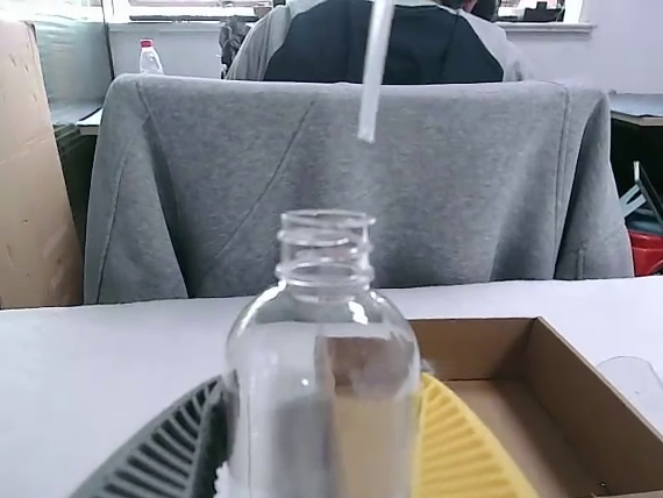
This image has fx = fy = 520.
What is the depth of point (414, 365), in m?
0.105
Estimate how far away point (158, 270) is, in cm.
52.9
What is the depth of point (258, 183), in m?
0.495
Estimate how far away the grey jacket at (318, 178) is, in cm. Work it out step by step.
Actual size ≈ 50.2 cm
Edges: (91, 190), (609, 164)
Size in the image = √((609 − 91)² + (190 − 164)²) = 519 px
Distance = focal length × actual size / size in the image = 520 × 50.2 / 519 = 50.3 cm
